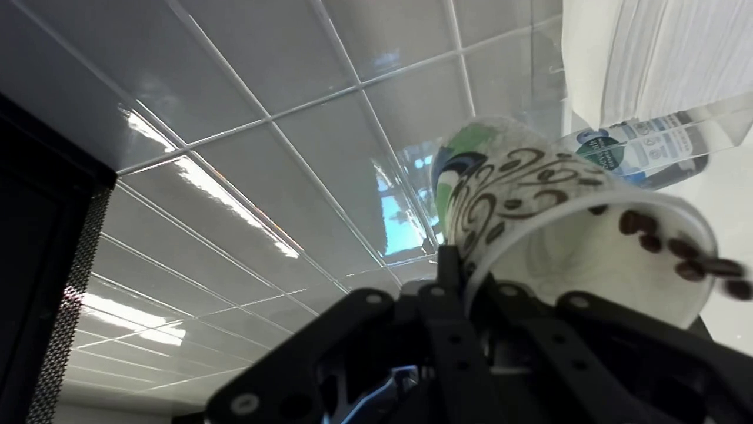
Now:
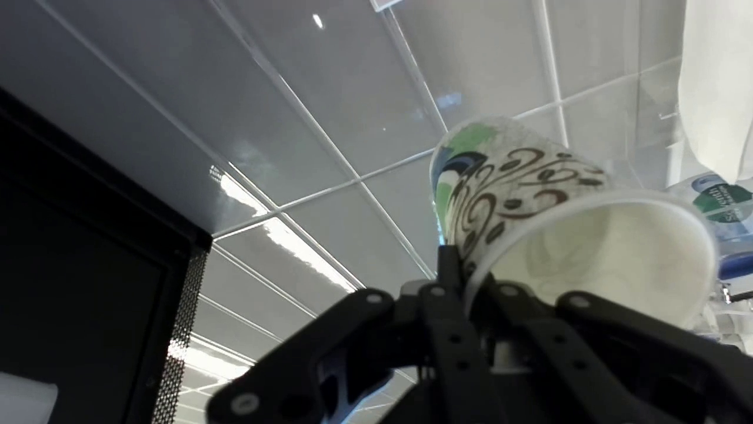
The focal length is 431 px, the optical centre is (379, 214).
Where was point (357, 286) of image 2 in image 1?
[276, 230]
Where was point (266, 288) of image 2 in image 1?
[181, 230]
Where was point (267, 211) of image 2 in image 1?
[175, 148]
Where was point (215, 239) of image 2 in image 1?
[120, 176]
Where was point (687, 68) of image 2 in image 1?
[566, 22]
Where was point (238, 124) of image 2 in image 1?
[136, 51]
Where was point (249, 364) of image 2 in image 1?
[169, 310]
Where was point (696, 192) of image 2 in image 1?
[580, 143]
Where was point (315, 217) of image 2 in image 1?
[226, 156]
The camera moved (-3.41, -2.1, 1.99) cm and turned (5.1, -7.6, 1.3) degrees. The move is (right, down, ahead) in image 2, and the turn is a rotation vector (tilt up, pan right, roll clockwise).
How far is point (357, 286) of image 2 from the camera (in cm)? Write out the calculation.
Same point in image 1: (276, 230)
Lens distortion: small
With the camera's turn undone = (276, 230) rotated by (-5.1, 7.6, -1.3) degrees = (335, 270)
Shift in x = 335 - 357 = -22 px
Pixels from centre = 335 - 379 = -44 px
Depth = (focal length * move right - pixels from centre * move ahead) / shift = (431 * (-3.41) - (-44) * 1.99) / (-22) = (-1469.71 - (-87.56)) / (-22) = -1382.15 / (-22) = 62.8 cm
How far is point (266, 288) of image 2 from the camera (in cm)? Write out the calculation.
Same point in image 1: (181, 230)
Lens distortion: small
With the camera's turn undone = (181, 230) rotated by (-5.1, 7.6, -1.3) degrees = (246, 271)
Shift in x = 246 - 266 = -20 px
Pixels from centre = 246 - 379 = -133 px
Depth = (focal length * move right - pixels from centre * move ahead) / shift = (431 * (-3.41) - (-133) * 1.99) / (-20) = (-1469.71 - (-264.67)) / (-20) = -1205.04 / (-20) = 60.3 cm
